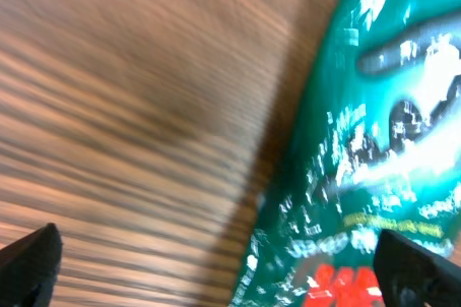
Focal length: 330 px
Where do I need to move, side to side and up and down, to be pointing at the packet at <425, 82>? I need it in centimetres. Leave out the unit. Use signs: + is right and down. 7.8, -3.4
Along the approach vector, what's the offset from the TCP to the packet at <425, 82>? I need it in centimetres. Leave out the unit. 4.7
